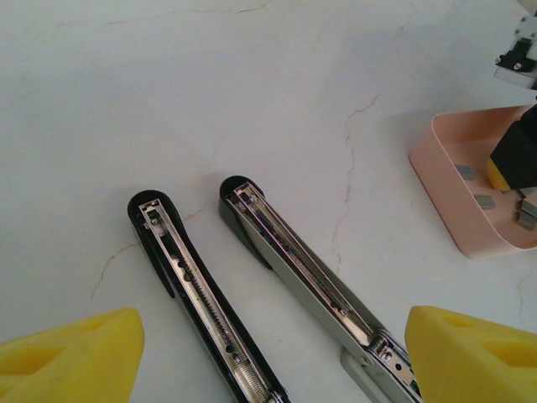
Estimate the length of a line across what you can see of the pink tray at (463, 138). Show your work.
Actual size ≈ 13.4 cm
Edge pixels: (467, 111), (480, 258)
Apparent size = √((480 − 467)² + (258 − 111)²) = 148 px
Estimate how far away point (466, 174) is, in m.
0.317
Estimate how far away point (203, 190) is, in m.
0.248
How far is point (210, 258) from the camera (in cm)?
22.5
